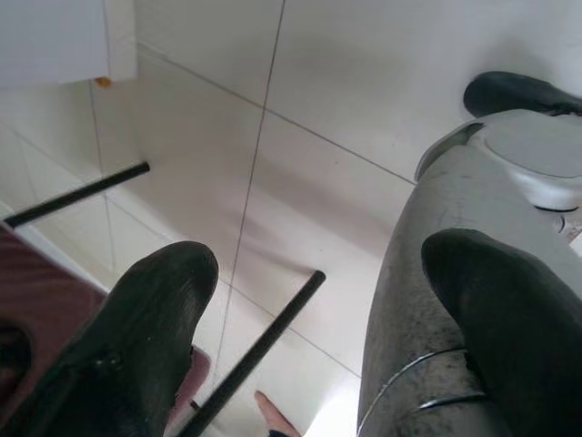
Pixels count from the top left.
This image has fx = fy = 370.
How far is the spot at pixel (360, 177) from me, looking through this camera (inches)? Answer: 25.9 inches.
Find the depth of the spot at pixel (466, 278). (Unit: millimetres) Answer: 85 millimetres.
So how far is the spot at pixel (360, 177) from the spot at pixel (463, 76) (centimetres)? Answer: 22.5 centimetres.
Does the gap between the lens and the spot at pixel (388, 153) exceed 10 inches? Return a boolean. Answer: True
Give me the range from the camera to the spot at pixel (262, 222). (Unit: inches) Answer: 33.8 inches.
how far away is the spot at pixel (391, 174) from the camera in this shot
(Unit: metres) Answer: 0.622 metres.
